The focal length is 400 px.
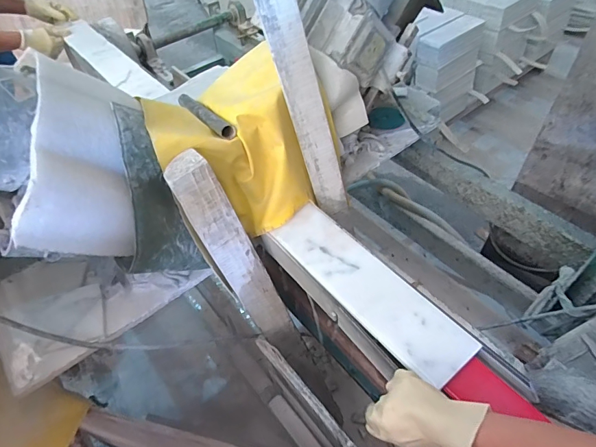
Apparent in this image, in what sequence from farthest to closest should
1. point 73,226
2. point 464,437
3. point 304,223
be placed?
1. point 304,223
2. point 73,226
3. point 464,437

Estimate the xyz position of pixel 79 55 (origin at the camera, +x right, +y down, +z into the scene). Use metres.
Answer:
(-0.676, -0.522, 1.224)

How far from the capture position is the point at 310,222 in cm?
72.5

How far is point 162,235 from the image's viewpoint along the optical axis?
1.988 ft

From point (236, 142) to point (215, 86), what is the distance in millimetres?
183

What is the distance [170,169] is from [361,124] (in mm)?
383

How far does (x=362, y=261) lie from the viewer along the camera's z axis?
66.6 cm

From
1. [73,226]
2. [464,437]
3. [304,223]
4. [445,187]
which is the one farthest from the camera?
[445,187]

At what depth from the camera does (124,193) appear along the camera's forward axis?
54.9 cm

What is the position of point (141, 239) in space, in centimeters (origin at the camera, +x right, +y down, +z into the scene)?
(-22.4, 2.3, 56.7)

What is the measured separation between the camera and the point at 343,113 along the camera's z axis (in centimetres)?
76.9

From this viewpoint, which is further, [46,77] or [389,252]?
[389,252]

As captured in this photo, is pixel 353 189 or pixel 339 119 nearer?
pixel 339 119

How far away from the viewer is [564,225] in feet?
3.544

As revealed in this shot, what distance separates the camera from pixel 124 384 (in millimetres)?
1359

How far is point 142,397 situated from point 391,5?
1373 millimetres

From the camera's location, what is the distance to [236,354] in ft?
4.103

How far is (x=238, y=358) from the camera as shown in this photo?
124.7 cm

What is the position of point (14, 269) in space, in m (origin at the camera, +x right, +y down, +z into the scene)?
(-0.557, 0.091, 0.772)

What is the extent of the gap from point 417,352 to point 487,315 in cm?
105.5

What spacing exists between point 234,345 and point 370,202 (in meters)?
0.781

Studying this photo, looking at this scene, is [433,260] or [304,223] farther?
[433,260]

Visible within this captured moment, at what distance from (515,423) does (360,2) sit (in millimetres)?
659
